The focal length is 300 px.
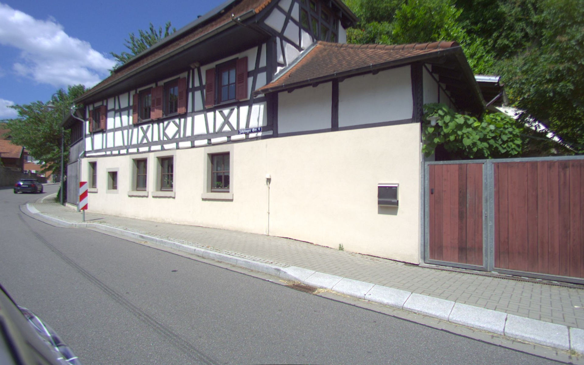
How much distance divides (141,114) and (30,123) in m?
13.9

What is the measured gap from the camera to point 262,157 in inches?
316

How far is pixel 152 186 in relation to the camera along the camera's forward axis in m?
11.0

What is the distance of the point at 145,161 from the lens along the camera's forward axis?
11680 millimetres

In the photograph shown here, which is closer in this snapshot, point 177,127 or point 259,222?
point 259,222

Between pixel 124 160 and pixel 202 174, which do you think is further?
pixel 124 160

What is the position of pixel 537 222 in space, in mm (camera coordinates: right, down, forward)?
(3980, 633, 4822)

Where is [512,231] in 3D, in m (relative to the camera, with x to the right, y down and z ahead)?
(3.71, 0.80, 5.01)

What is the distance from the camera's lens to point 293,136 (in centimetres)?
746

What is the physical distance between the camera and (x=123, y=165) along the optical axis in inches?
477

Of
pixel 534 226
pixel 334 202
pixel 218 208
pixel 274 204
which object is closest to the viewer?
pixel 534 226

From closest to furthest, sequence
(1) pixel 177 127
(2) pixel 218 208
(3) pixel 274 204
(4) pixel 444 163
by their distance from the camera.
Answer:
(4) pixel 444 163 → (3) pixel 274 204 → (2) pixel 218 208 → (1) pixel 177 127

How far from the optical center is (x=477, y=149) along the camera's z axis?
7308mm

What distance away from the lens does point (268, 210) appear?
7.85 metres

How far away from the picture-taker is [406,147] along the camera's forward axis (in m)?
5.82

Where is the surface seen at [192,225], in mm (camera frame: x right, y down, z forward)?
(-3012, 1359, 9572)

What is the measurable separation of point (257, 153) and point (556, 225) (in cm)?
618

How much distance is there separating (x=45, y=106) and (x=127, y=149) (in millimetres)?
12104

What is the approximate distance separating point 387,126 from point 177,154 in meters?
7.02

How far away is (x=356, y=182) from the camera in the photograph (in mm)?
6427

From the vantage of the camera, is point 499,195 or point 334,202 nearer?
point 499,195

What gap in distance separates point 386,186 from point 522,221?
7.27 feet

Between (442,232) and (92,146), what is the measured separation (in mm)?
15316
